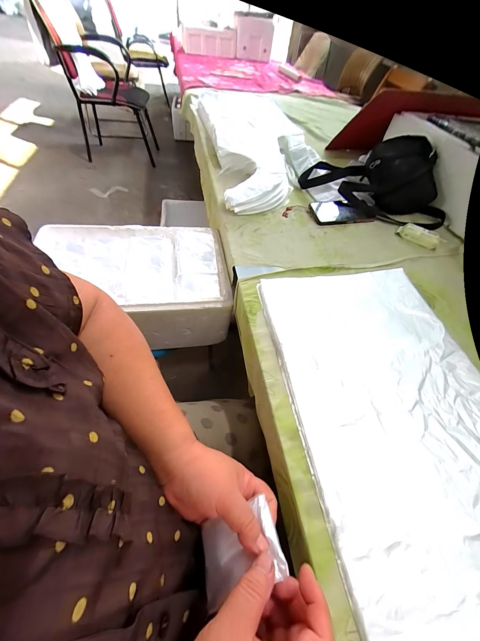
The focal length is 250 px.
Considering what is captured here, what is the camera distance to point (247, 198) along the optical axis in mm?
591

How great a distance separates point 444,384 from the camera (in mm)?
367

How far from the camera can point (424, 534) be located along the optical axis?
0.26 metres

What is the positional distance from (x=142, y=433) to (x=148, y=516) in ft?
0.24

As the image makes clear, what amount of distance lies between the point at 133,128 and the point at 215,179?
2.06 metres

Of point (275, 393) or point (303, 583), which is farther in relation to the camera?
point (275, 393)

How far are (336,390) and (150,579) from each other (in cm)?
27.6

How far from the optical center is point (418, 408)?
342 millimetres

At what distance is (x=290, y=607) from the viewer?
0.705 feet

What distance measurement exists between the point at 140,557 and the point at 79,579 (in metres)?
0.07

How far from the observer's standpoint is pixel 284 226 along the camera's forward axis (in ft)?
1.95

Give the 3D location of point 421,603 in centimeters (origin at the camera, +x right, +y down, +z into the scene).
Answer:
(16.7, 26.1, 22.9)

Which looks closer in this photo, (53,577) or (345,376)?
(53,577)

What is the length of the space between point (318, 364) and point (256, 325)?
0.377 feet

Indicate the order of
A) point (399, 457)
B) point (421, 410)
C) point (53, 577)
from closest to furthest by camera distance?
point (53, 577) < point (399, 457) < point (421, 410)

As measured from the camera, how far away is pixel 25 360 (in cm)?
16.4

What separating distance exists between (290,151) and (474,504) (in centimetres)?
94.1

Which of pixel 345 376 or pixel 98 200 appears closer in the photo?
pixel 345 376

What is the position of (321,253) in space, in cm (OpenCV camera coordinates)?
(17.4, -14.5, 53.5)

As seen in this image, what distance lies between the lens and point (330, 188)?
0.66 metres

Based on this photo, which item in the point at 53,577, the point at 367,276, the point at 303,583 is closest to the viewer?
the point at 53,577

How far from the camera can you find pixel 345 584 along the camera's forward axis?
235 millimetres

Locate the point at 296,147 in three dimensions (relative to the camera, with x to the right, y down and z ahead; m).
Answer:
(0.187, -0.566, 0.816)
